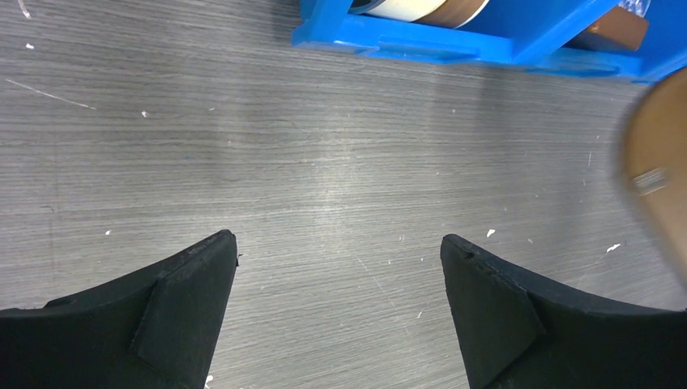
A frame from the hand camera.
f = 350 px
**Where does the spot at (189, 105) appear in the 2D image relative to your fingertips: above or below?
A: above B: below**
A: above

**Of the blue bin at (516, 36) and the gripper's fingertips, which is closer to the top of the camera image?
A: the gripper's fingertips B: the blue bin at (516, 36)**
B: the blue bin at (516, 36)

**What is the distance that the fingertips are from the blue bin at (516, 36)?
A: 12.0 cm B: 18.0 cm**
B: 18.0 cm

